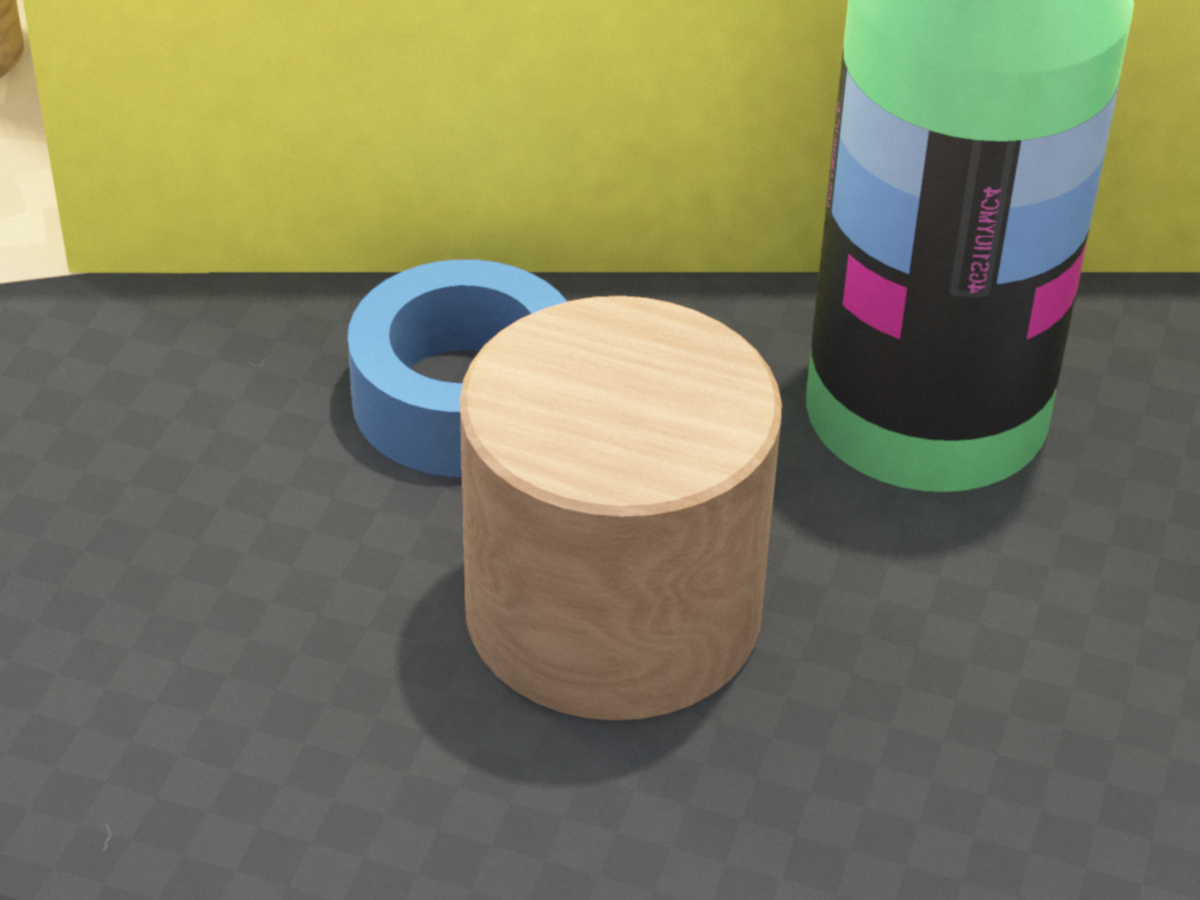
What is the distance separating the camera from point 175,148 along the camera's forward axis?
1.786 ft

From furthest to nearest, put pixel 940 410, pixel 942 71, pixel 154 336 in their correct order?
pixel 154 336 > pixel 940 410 > pixel 942 71

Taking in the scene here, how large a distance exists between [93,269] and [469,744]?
16.6 centimetres

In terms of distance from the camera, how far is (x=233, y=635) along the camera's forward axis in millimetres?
489

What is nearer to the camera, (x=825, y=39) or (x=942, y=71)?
(x=942, y=71)

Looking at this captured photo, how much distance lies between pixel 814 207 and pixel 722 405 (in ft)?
0.392

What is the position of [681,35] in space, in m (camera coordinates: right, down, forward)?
(0.017, -0.089, 0.527)

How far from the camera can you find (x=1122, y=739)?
475 millimetres

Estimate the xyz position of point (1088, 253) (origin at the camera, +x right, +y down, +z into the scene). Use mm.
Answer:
(114, -46, 572)

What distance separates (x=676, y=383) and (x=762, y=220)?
0.375ft

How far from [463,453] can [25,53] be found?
236 millimetres

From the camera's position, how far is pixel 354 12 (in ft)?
1.709

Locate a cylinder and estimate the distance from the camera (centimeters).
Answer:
[617,504], 43.5 centimeters

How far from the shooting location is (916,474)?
520 millimetres

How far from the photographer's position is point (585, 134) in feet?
1.786

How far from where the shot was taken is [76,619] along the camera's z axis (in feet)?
1.612

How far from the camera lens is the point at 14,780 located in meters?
0.462
